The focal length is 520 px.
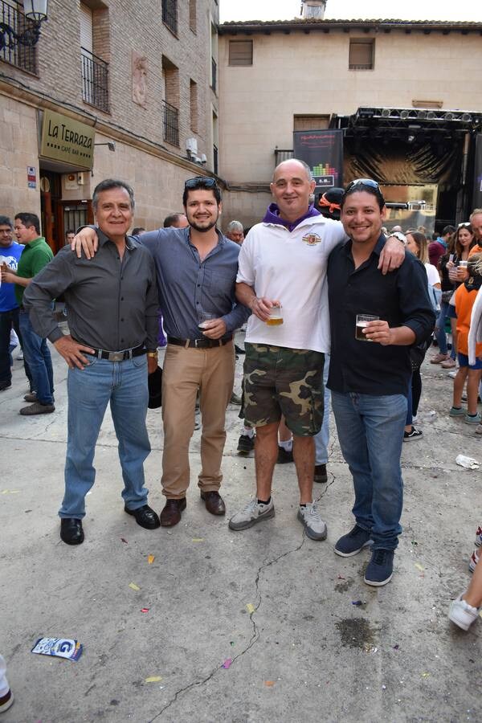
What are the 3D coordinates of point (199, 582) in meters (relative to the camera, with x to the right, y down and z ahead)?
(-0.21, 1.13, 2.65)

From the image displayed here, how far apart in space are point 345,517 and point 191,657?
1.47 metres

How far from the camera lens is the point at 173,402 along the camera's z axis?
3191mm

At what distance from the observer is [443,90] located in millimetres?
21219

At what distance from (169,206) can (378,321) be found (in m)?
14.0

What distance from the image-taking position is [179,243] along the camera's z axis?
314 cm

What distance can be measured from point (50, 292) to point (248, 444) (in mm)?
2152

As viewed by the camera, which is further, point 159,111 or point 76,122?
point 159,111

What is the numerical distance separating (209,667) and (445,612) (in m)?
1.15

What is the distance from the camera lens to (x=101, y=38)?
11.5 m

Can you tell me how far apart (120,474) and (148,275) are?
5.49ft

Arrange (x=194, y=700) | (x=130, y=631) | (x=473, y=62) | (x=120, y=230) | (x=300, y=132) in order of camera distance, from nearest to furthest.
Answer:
(x=194, y=700)
(x=130, y=631)
(x=120, y=230)
(x=300, y=132)
(x=473, y=62)

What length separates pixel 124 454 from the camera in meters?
3.23

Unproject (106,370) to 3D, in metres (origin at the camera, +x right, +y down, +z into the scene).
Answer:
(-0.77, 0.05, 2.94)

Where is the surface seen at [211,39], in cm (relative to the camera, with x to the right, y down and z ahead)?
(-115, -1261, 2027)

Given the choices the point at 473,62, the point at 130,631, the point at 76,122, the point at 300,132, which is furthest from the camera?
the point at 473,62

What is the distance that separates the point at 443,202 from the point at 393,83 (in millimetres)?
5621

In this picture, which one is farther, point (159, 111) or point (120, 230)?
point (159, 111)

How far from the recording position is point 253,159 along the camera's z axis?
2153 centimetres

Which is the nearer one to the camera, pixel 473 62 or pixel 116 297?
pixel 116 297

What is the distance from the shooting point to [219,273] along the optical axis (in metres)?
3.13

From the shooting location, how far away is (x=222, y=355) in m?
3.26

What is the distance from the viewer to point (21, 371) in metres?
7.04
